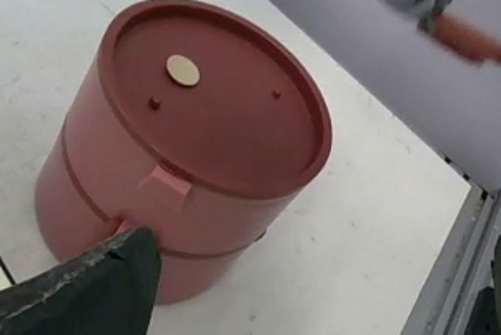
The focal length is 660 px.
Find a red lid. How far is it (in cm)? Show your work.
Position in the image: (245, 132)
Edges: (101, 42), (327, 155)
Span in pixels = √((327 − 101)² + (155 − 42)²) = 253 px
Physical span ≈ 14.1 cm
Distance from the camera = focal length × physical span / span in pixels = 660 × 14.1 / 253 = 36.8 cm
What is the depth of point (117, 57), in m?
0.354
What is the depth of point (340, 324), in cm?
51.0
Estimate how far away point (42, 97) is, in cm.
47.3
